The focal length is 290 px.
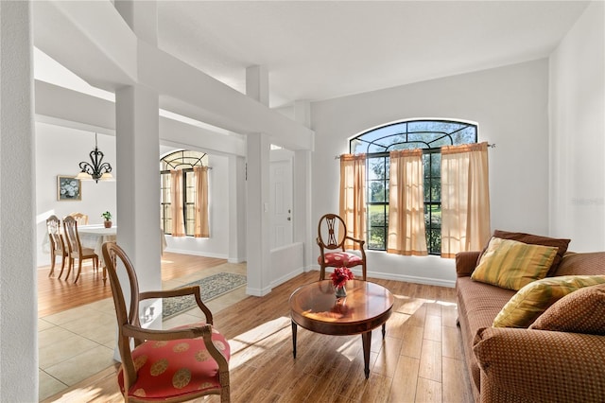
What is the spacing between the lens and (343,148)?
4.77 metres

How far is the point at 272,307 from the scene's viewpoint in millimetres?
3322

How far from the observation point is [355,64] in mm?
3650

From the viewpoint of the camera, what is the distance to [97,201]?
6586 mm

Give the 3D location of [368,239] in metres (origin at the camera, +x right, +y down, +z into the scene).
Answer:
(1.06, 0.62, 4.67)

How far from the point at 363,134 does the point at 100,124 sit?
3.57 m

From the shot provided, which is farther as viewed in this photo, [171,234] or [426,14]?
[171,234]

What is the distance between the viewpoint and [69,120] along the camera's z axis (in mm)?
2939

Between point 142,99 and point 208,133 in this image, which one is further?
point 208,133

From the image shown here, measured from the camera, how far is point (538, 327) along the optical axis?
3.92 feet

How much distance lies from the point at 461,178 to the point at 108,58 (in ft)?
13.1

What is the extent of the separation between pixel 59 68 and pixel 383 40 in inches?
150

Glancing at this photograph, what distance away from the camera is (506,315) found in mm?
1431

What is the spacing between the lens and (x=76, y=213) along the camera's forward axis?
6.07 m

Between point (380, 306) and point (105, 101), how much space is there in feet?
11.6

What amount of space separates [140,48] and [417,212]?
3.73 m

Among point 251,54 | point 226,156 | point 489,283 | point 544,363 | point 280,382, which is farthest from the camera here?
point 226,156

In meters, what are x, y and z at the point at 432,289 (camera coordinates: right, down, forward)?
(1.78, 1.20, 3.95)

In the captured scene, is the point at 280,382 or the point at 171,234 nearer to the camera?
the point at 280,382

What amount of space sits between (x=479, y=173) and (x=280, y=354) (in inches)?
130

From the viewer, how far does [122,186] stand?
223 centimetres

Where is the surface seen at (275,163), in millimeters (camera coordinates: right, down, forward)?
(-534, -759, 5723)

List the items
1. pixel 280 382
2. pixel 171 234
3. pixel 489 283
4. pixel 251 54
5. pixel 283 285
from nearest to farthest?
pixel 280 382, pixel 489 283, pixel 251 54, pixel 283 285, pixel 171 234
